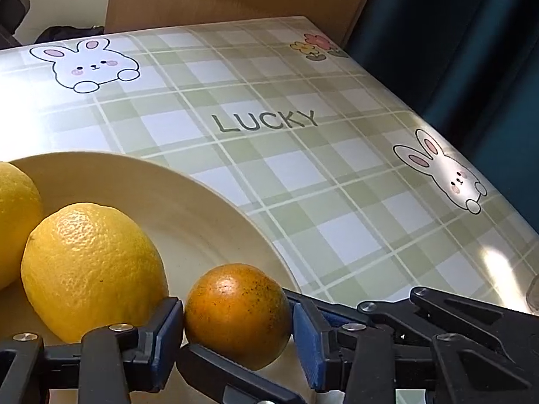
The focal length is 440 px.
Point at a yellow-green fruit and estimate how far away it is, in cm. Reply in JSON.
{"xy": [90, 268], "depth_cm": 14.6}
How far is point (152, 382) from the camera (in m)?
0.100
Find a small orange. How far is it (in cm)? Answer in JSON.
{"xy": [236, 310], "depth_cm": 14.0}
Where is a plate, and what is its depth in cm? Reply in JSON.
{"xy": [197, 230], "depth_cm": 22.2}
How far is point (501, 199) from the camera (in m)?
0.360
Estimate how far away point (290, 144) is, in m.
0.316
